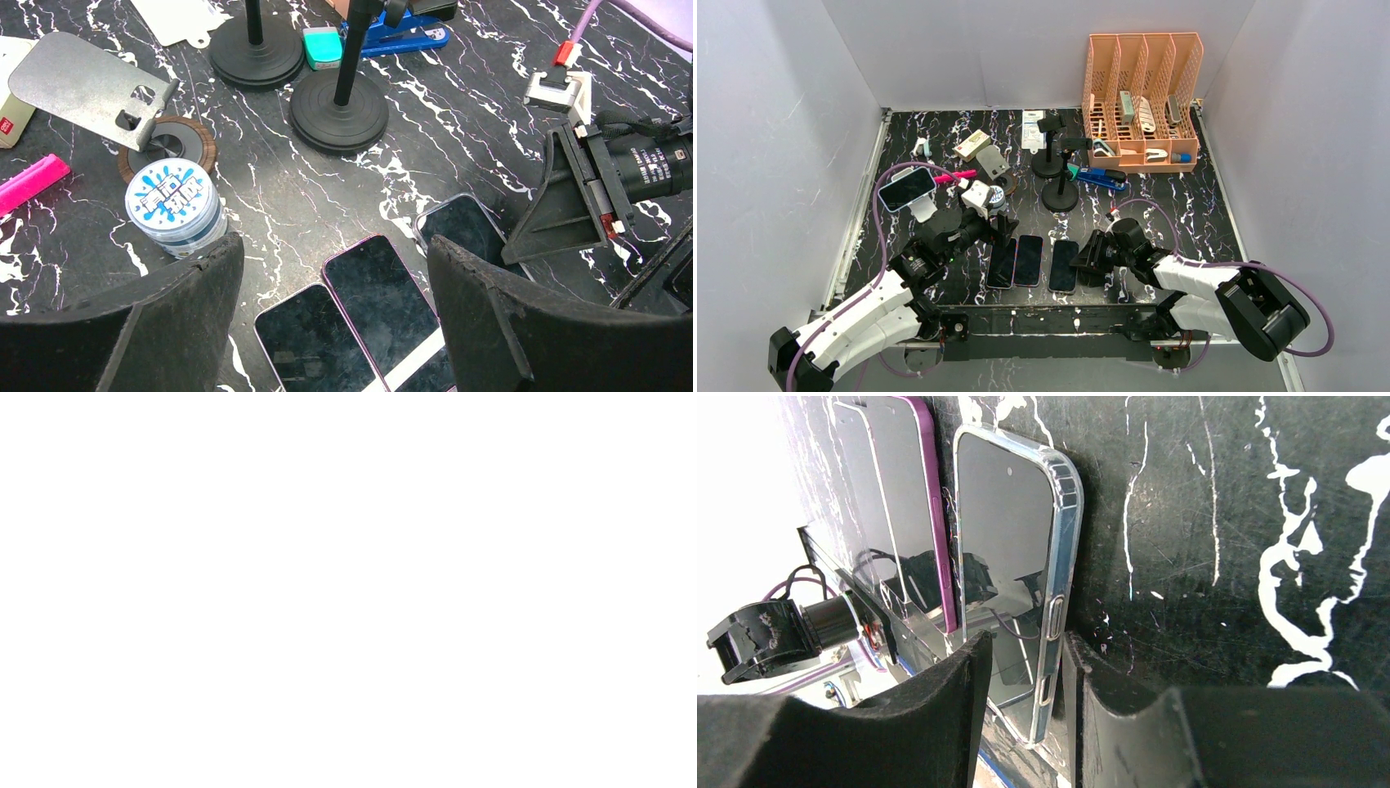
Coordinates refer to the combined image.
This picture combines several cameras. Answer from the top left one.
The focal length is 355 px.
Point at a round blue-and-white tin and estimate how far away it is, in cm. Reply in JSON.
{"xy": [173, 204], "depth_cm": 26.6}
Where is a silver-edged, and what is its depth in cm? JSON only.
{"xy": [310, 343], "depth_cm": 29.3}
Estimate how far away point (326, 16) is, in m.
0.470
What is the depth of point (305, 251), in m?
0.333
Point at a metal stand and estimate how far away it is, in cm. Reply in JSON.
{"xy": [82, 78], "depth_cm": 27.0}
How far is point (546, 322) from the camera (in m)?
0.064
